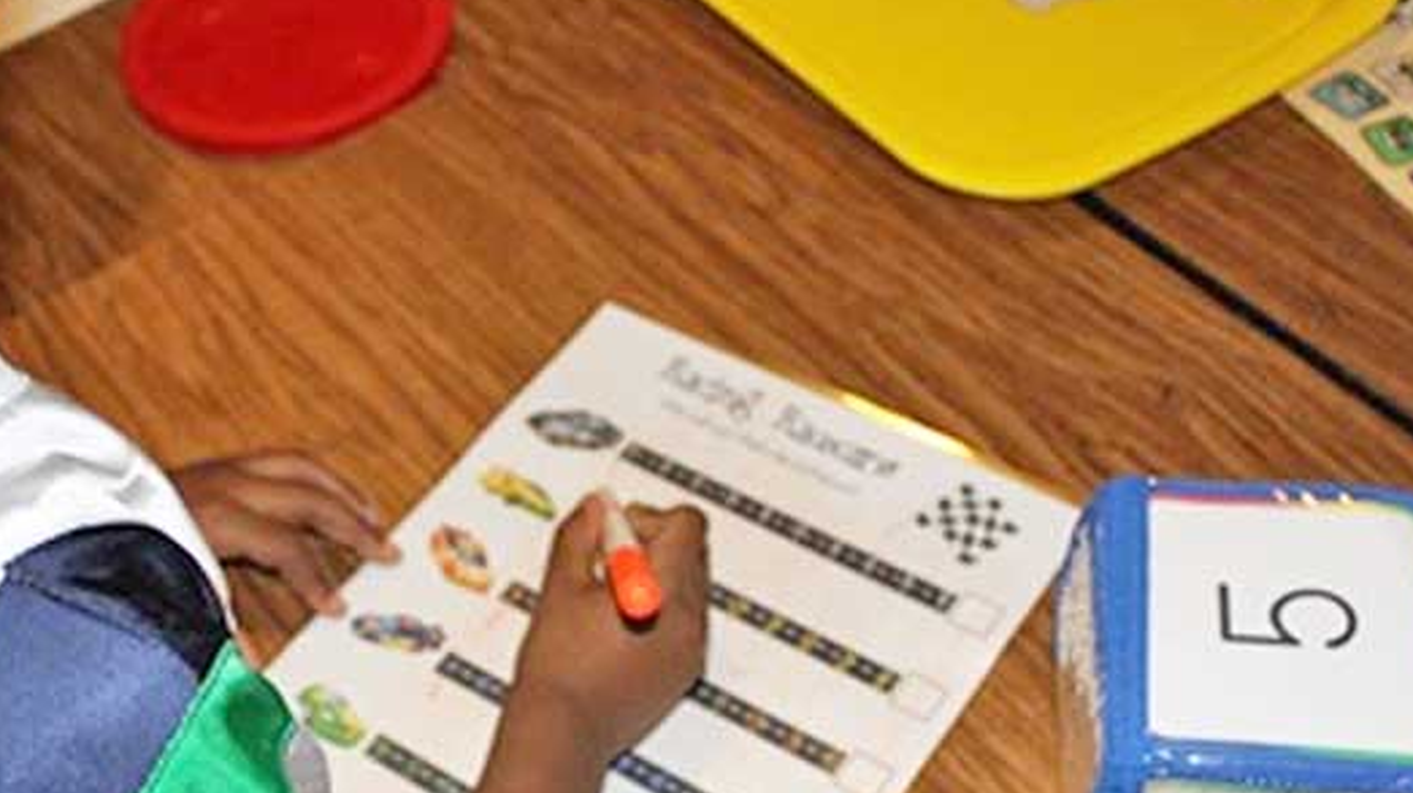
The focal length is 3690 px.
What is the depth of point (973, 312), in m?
1.298
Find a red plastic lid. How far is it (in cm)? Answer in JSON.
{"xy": [285, 39], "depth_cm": 143.0}
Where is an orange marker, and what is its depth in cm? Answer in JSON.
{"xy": [629, 567], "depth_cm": 119.8}
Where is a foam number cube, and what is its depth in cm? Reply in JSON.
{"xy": [1257, 713], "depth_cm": 107.8}
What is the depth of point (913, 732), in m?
1.188
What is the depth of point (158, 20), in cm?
143.8
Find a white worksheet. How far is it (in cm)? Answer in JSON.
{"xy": [767, 713], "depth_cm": 120.2}
